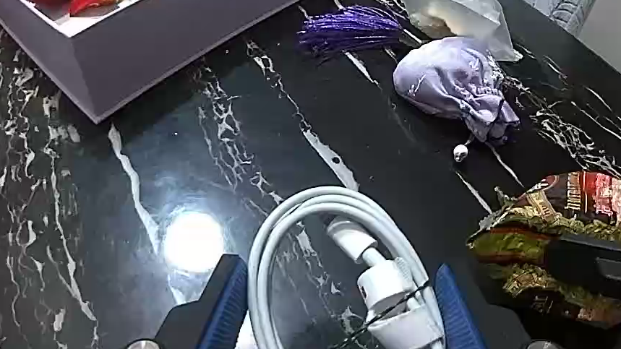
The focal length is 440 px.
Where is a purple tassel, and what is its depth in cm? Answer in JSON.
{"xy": [353, 28], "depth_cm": 29.2}
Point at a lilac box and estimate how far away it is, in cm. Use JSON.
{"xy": [100, 61], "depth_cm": 21.1}
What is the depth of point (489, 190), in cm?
22.1
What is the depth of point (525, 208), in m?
0.148
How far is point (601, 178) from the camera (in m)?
0.155
